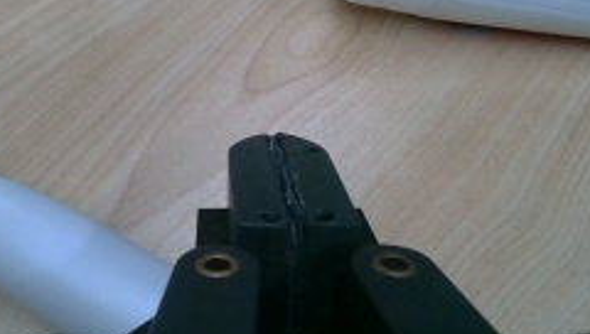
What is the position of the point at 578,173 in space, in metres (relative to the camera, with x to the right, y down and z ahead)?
(0.081, 0.002, 0.168)

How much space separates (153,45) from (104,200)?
5.4 centimetres

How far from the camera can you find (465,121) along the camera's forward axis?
0.555 feet

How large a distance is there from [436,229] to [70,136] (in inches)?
4.06

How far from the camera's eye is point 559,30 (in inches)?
7.26

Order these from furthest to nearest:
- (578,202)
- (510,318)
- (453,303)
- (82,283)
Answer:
(578,202) → (510,318) → (82,283) → (453,303)

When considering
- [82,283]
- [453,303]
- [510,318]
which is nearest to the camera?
[453,303]

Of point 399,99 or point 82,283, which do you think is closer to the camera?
point 82,283

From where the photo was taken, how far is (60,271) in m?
0.091

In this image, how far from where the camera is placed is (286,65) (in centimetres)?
16.7

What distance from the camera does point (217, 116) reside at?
15.3 centimetres

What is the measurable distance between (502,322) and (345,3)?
0.108m

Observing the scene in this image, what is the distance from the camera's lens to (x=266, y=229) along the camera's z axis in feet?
0.258

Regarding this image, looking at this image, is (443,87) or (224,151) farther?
(443,87)

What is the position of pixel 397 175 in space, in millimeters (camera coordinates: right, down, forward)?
(28, 2, 156)

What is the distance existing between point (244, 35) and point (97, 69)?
48 millimetres

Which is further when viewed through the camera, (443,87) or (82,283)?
(443,87)

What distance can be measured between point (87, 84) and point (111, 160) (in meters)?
0.027

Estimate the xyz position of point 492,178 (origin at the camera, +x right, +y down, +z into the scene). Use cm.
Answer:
(5.5, 0.3, 16.2)

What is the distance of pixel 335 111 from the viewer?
16.2 centimetres

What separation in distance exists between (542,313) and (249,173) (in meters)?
0.095

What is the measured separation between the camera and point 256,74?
163 millimetres

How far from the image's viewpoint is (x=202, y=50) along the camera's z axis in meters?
0.163
